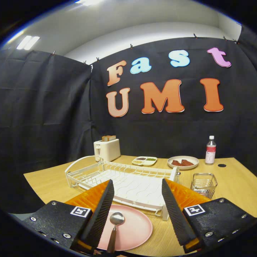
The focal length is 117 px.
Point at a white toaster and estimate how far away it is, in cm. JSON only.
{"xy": [107, 149], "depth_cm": 73.7}
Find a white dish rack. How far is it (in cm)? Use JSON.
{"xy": [122, 178], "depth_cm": 48.9}
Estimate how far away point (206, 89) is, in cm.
71.4
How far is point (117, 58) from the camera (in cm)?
109.5
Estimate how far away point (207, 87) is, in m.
0.708
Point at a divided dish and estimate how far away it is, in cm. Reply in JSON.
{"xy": [144, 161], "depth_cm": 72.9}
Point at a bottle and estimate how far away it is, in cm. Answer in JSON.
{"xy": [210, 150], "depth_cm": 56.9}
